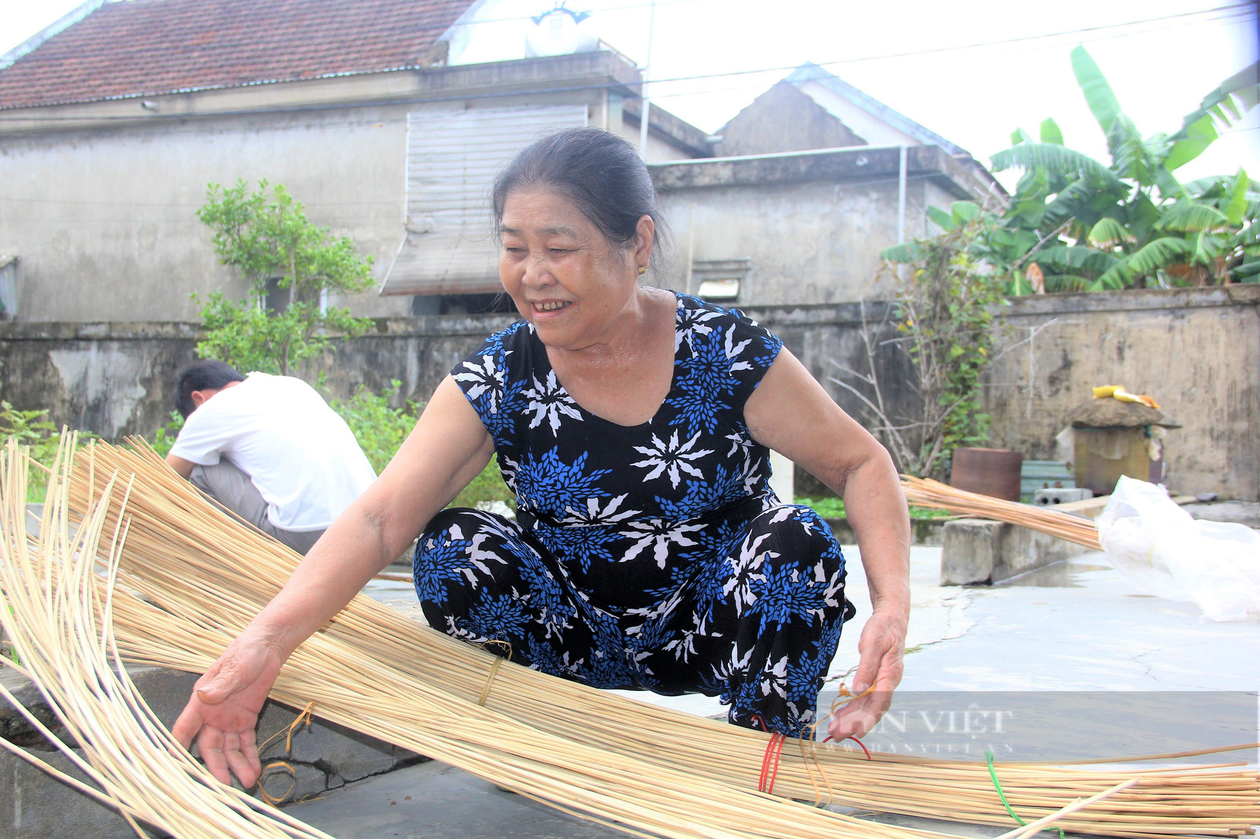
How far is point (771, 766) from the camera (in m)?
1.233
